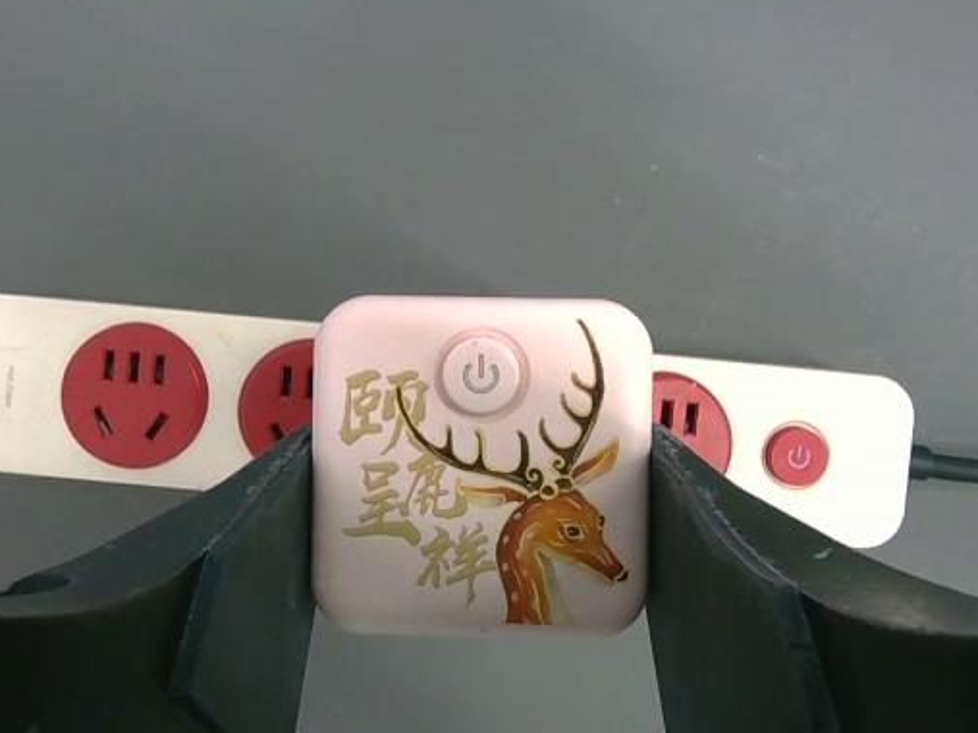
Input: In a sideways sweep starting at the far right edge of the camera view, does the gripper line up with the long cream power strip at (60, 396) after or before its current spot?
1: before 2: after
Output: 2
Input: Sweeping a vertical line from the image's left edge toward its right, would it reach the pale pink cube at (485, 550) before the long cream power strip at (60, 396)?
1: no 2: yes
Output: 1
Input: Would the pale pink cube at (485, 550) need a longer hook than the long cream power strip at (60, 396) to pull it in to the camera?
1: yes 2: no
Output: 2
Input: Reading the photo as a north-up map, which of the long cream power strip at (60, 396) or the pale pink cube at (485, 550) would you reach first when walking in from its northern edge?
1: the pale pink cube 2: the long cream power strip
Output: 2
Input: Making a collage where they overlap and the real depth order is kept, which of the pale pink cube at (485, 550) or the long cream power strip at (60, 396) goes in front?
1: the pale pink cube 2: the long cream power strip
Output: 1
